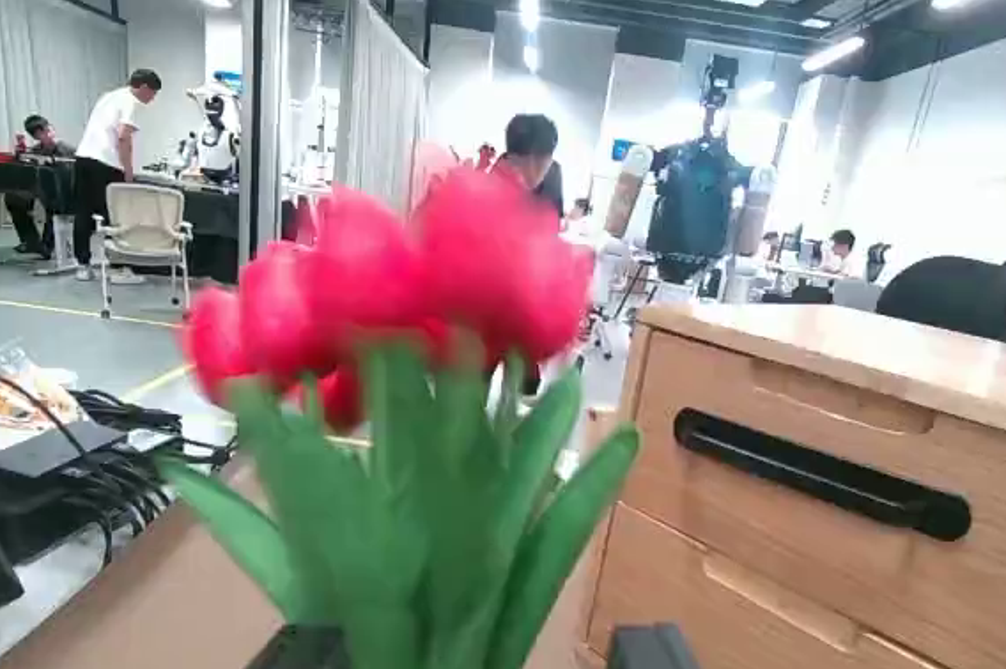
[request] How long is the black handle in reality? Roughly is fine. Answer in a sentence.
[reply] It comes to about 0.2 m.
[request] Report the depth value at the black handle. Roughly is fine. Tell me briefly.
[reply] Approximately 0.4 m.
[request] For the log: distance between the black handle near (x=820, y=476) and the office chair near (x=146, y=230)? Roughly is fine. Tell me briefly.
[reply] 5.3 m
